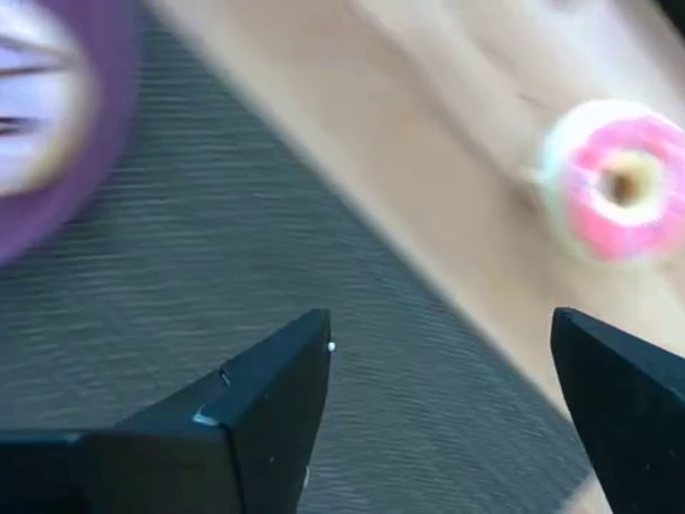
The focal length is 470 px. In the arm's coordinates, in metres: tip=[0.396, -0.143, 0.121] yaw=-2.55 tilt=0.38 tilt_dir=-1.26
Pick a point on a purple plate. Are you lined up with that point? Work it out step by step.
Purple plate: pixel (0, 226)
Spot straight below the gripper: (402, 293)
Offset right in the image ≈ -0.175 m
Offset up in the image ≈ 0.031 m
Image right, in the arm's axes = (cos(yaw), sin(yaw)) = (cos(-2.55), sin(-2.55)) = (-0.830, -0.558)
Image up, in the arm's axes = (-sin(yaw), cos(yaw)) = (0.558, -0.830)
Move = offset right × image right + offset up × image up = -0.175 × (-0.830, -0.558) + 0.031 × (0.558, -0.830) = (0.163, 0.072) m
Goal = tip + move = (0.396, -0.143) + (0.163, 0.072) = (0.559, -0.071) m
Length of the move = √(0.163² + 0.072²) = 0.178 m
Lined up (within 0.02 m)? 0.178 ≥ 0.02, so no
